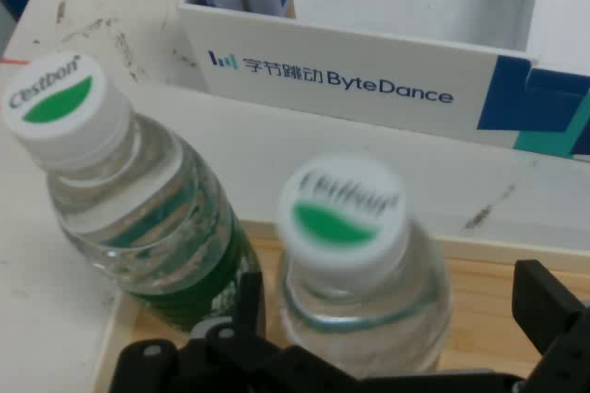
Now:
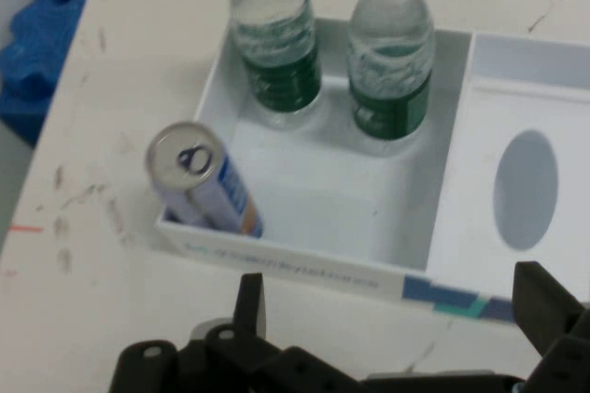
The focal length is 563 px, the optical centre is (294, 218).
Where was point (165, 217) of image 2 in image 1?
[190, 0]
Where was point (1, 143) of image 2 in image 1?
[1, 25]
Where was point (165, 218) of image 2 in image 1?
[190, 2]
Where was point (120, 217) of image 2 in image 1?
[131, 51]
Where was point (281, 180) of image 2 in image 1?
[325, 13]
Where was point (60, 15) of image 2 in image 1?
out of view
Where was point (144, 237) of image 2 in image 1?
[158, 72]
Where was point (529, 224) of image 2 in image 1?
out of view
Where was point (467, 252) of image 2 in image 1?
[576, 34]
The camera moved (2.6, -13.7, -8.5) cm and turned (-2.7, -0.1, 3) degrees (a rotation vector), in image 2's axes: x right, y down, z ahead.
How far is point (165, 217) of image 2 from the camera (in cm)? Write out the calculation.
Same point in image 1: (190, 0)
Lens distortion: small
Without the rotation = (190, 0) rotated by (2.7, 0.1, -3) degrees = (177, -25)
Parallax in y = -25 - 217 = -242 px
Pixels from centre = -25 - 218 = -243 px
Depth = (focal length × move down - pixels from centre × move ahead) / parallax = (563 × (-13.7) - (-243) × (-8.5)) / (-242) = (-7713.1 - 2065.5) / (-242) = -9778.6 / (-242) = 40.4 cm
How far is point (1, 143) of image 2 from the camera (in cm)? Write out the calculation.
Same point in image 1: (1, 25)
Lens distortion: small
Without the rotation = (1, 25) rotated by (2.7, 0.1, -3) degrees = (-13, 11)
Parallax in y = 11 - 143 = -132 px
Pixels from centre = 11 - 218 = -207 px
Depth = (focal length × move down - pixels from centre × move ahead) / parallax = (563 × (-13.7) - (-207) × (-8.5)) / (-132) = (-7713.1 - 1759.5) / (-132) = -9472.6 / (-132) = 71.8 cm
